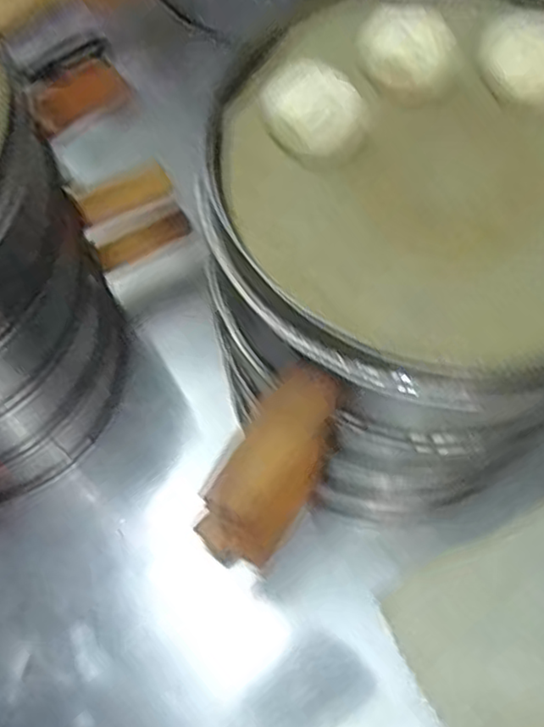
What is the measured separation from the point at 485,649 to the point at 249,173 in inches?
14.18

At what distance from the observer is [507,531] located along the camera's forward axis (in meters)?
0.49

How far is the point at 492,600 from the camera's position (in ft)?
1.56

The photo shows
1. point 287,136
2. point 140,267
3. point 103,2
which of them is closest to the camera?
point 287,136

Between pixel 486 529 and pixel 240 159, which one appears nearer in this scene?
pixel 240 159

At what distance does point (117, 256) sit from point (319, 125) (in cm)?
25.3

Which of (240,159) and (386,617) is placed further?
(386,617)

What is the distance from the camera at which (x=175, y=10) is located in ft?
2.27

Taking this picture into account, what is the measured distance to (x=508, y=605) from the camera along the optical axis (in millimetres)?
473

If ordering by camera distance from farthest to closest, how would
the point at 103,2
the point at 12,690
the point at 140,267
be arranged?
the point at 103,2 → the point at 140,267 → the point at 12,690

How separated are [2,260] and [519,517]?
385 mm

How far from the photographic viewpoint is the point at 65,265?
424 mm

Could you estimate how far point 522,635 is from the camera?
46.6cm

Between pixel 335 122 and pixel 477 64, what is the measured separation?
79 mm

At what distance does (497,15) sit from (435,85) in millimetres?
49

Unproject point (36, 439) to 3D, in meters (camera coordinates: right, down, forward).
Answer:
(-0.163, 0.055, 0.477)

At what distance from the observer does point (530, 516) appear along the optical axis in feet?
1.62

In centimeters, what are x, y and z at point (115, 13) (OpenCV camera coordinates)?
(-14.6, -32.4, 70.7)

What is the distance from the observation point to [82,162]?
669mm

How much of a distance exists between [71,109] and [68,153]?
189mm

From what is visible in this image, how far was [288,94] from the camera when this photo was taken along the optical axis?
13.69 inches

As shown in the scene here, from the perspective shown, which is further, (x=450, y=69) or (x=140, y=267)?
(x=140, y=267)

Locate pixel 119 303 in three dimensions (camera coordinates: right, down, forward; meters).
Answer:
(-0.125, -0.046, 0.580)
